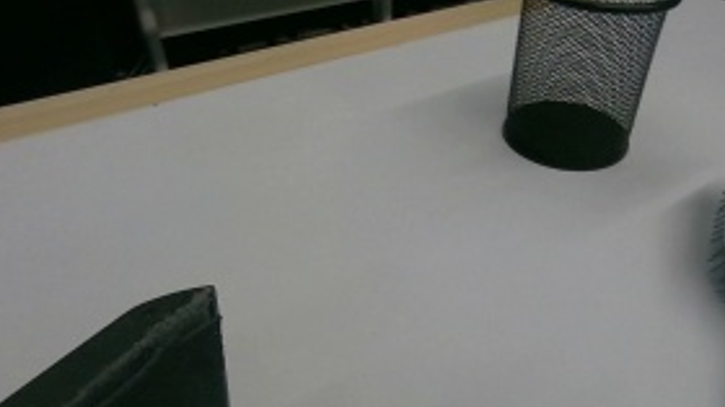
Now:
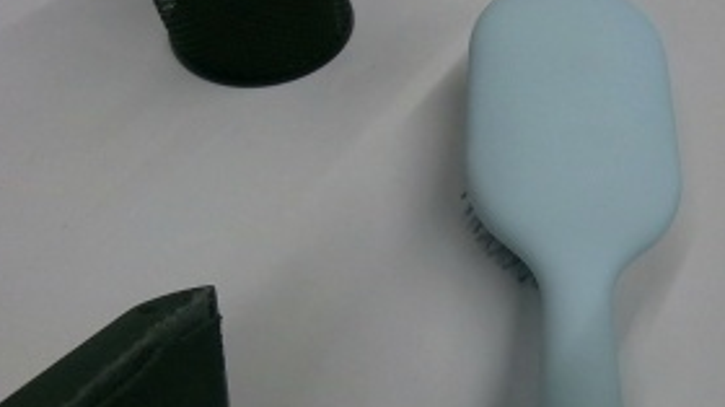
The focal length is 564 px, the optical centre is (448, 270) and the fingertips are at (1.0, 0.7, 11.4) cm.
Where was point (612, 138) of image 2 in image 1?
out of view
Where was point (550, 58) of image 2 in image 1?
out of view
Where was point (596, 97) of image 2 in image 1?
out of view
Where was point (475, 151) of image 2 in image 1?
out of view
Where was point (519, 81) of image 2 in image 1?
out of view
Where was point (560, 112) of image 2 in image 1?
out of view
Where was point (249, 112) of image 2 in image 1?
[553, 183]
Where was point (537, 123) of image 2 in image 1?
out of view
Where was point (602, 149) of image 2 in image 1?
out of view
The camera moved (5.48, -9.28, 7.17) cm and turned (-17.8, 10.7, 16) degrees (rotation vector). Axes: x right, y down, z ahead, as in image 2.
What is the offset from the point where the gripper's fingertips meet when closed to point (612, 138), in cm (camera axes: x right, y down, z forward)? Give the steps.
Same point in image 1: out of view, so can't triangulate
Depth ≈ 18.1 cm
Right of the camera = (x - centre x) · depth / focal length = (612 - 448) · 18.1 / 564 = 5.3 cm
Down from the camera = (y - centre y) · depth / focal length = (138 - 270) · 18.1 / 564 = -4.2 cm
Offset = (right, down, depth) - fingertips = (5.3, -4.2, 18.1) - (1.0, 0.7, 11.4) = (4.3, -4.9, 6.7) cm
Between the fingers? no
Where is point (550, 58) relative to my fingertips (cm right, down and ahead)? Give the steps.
Same point in image 1: out of view, so can't triangulate
Depth ≈ 19.3 cm
Right of the camera = (x - centre x) · depth / focal length = (550 - 448) · 19.3 / 564 = 3.5 cm
Down from the camera = (y - centre y) · depth / focal length = (58 - 270) · 19.3 / 564 = -7.3 cm
Offset = (right, down, depth) - fingertips = (3.5, -7.3, 19.3) - (1.0, 0.7, 11.4) = (2.5, -8.0, 7.9) cm
Between the fingers? no
